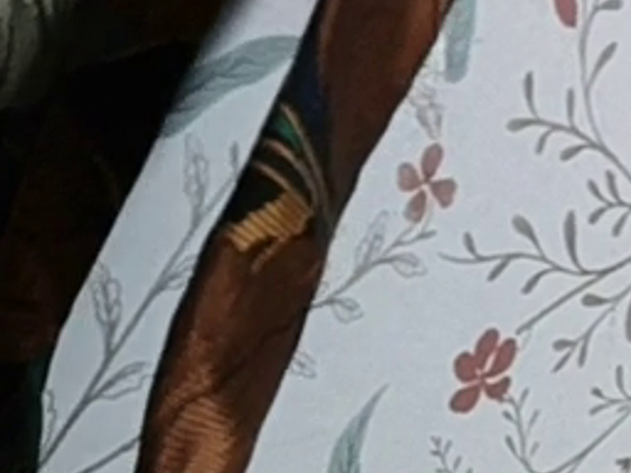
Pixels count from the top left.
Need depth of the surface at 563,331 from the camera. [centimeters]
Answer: 19.4cm
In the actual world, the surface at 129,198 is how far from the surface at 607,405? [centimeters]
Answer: 13.8cm
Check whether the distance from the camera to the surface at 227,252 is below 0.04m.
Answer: No
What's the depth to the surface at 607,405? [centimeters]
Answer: 20.8cm
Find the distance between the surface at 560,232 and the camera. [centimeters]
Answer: 18.7cm
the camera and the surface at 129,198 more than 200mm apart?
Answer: No
